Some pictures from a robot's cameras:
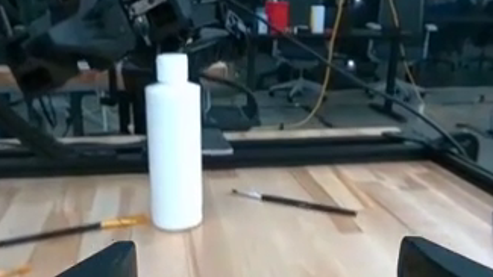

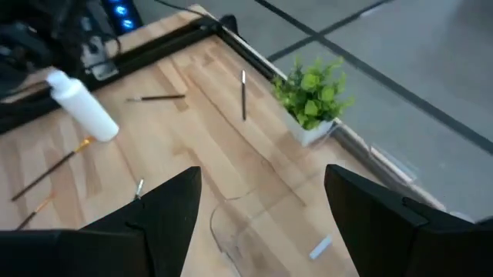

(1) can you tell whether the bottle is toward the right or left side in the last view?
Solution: left
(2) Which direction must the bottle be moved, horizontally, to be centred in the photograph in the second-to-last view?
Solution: right
